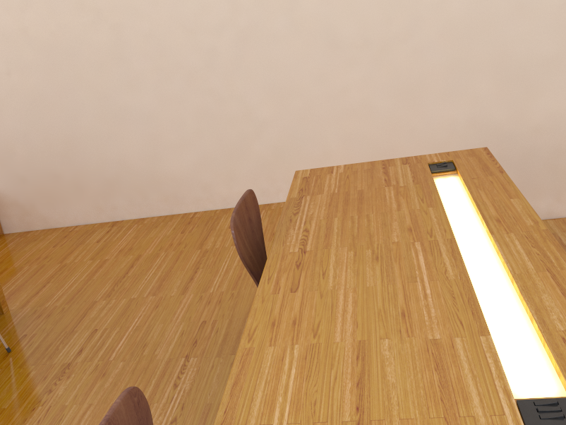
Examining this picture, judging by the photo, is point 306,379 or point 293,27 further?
point 293,27

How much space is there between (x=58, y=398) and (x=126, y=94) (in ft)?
7.31

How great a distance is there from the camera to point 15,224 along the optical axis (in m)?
4.46

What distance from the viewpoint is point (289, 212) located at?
2133 mm

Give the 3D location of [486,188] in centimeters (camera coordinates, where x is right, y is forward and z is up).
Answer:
(65, 205, 8)

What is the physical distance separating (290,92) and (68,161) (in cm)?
161

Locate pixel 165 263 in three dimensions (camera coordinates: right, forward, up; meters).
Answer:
(-0.66, 3.47, -0.29)

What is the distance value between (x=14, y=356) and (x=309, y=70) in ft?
7.59

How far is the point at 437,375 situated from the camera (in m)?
1.17

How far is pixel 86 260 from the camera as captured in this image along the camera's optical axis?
372 centimetres

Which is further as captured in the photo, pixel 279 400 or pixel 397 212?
pixel 397 212

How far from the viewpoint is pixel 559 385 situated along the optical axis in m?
1.13

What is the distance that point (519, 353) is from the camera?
4.04ft

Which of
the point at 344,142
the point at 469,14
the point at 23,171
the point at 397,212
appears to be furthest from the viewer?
the point at 23,171

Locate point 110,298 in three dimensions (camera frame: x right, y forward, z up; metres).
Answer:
(-0.88, 3.15, -0.44)

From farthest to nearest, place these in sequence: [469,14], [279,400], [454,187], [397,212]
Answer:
[469,14], [454,187], [397,212], [279,400]

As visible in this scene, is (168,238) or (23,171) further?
(23,171)

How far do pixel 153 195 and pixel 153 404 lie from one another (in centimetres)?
221

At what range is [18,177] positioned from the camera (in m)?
4.32

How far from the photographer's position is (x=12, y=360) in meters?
2.70

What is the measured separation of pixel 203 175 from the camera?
416 centimetres

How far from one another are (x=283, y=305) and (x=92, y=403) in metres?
1.17

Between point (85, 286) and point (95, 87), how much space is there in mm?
1406
